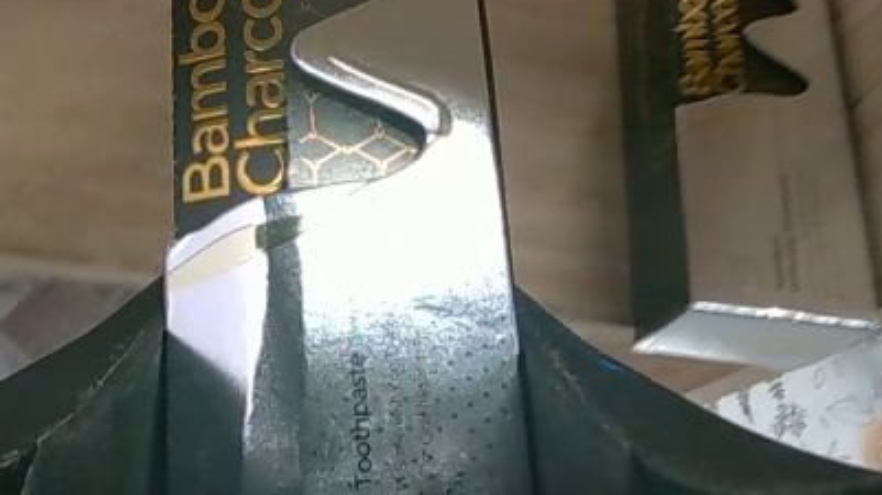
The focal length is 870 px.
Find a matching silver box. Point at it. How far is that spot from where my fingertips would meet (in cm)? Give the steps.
Where the fingertips would meet: at (344, 291), depth ≈ 14.9 cm
Matching silver box: at (746, 91), depth ≈ 22.4 cm
Forward = object depth - fingertip depth = 22.4 - 14.9 = 7.5 cm
Right of the fingertips ≈ 10.4 cm
Down from the fingertips ≈ -4.3 cm
Distance = √(forward² + right² + down²) = √(7.5² + 10.4² + (-4.3)²) = 13.5 cm
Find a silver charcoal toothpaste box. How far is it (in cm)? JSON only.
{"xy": [326, 199], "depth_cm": 11.7}
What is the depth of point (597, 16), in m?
0.280
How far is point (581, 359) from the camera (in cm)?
10.2
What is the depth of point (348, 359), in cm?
11.1
